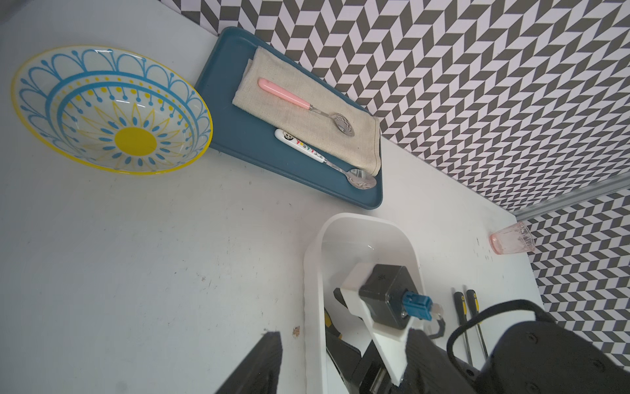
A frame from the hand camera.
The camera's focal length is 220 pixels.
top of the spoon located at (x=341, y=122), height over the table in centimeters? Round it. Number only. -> 3
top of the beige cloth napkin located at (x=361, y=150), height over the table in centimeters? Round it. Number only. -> 3
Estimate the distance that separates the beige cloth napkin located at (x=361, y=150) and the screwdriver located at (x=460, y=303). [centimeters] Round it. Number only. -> 35
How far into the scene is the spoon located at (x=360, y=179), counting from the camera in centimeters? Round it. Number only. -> 40
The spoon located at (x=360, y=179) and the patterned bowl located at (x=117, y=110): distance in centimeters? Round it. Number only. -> 33
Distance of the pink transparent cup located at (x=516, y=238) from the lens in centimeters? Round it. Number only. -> 57
